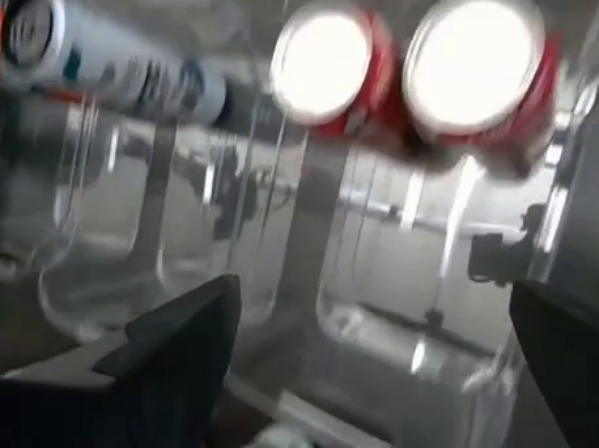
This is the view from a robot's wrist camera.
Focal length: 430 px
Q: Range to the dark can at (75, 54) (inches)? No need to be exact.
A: Relative to the camera, the dark can at (75, 54) sits at a depth of 10in.
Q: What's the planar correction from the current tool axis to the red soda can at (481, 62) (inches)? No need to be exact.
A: In the tool frame, pointing the fingers straight at the red soda can at (481, 62) calls for a shift of 2in to the right and 2in up.
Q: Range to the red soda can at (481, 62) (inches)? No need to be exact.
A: Relative to the camera, the red soda can at (481, 62) sits at a depth of 6in.
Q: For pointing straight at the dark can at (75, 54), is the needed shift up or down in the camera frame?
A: In the gripper's camera frame, the direction toward the dark can at (75, 54) is up.
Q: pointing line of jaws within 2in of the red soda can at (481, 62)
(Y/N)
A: N
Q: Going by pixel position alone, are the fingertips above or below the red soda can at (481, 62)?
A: In the 2D image, the fingertips are below the red soda can at (481, 62).
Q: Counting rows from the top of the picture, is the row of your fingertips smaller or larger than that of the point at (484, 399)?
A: The row number is smaller for the fingertips.
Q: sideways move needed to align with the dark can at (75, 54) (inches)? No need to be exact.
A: The off-center distance of the dark can at (75, 54) from the gripper centerline is 7in to the left.
